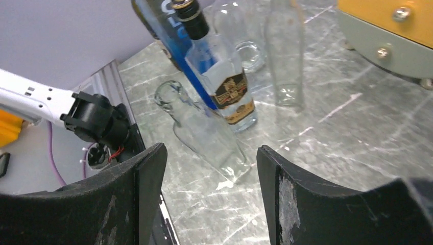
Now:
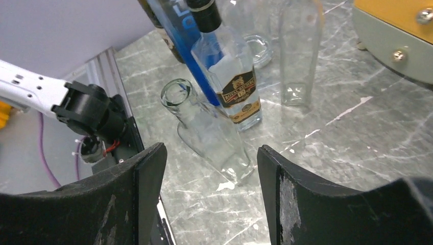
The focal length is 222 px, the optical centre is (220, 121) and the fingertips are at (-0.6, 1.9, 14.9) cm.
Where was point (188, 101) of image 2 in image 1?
[179, 99]
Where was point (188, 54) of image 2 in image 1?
[183, 61]
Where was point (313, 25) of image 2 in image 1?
[295, 28]
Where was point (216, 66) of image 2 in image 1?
[208, 70]
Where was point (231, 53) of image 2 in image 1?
[222, 58]
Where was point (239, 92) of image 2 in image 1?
[231, 94]
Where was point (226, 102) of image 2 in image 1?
[220, 104]
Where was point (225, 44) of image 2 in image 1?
[217, 50]
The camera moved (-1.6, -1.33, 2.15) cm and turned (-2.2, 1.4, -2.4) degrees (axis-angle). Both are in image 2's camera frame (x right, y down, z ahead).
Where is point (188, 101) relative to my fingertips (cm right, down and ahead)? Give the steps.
Same point in image 1: (179, 99)
Lens distortion: small
With the camera's turn undone = (179, 99) rotated by (2.2, -1.4, 2.4) degrees = (174, 88)
Shift in x = 174 − 188 = -14 px
Pixels from centre = 174 − 220 = -46 px
Depth = (focal length × move right − pixels from centre × move ahead) ÷ shift = (222 × (-1.6) − (-46) × 2.15) ÷ (-14) = (-355.2 − (-98.9)) ÷ (-14) = -256.3 ÷ (-14) = 18.3 cm
Right of the camera = (x − centre x) × depth ÷ focal length = (188 − 220) × 18.3 ÷ 222 = -2.6 cm
Down from the camera = (y − centre y) × depth ÷ focal length = (101 − 121) × 18.3 ÷ 222 = -1.6 cm
From the fingertips = (right, down, depth) − fingertips = (-2.6, -1.6, 18.3) − (-0.6, 1.9, 14.9) = (-2.0, -3.5, 3.4) cm
Between the fingers? no
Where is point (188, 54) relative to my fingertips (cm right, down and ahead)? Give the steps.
Same point in image 1: (183, 61)
Lens distortion: small
With the camera's turn undone = (183, 61) rotated by (2.2, -1.4, 2.4) degrees = (180, 50)
Shift in x = 180 − 188 = -8 px, too small to triangulate
Depth by eye ≈ 33.5 cm
Right of the camera = (x − centre x) × depth ÷ focal length = (188 − 220) × 33.5 ÷ 222 = -4.8 cm
Down from the camera = (y − centre y) × depth ÷ focal length = (54 − 121) × 33.5 ÷ 222 = -10.1 cm
From the fingertips = (right, down, depth) − fingertips = (-4.8, -10.1, 33.5) − (-0.6, 1.9, 14.9) = (-4.2, -12.0, 18.6) cm
Between the fingers? no
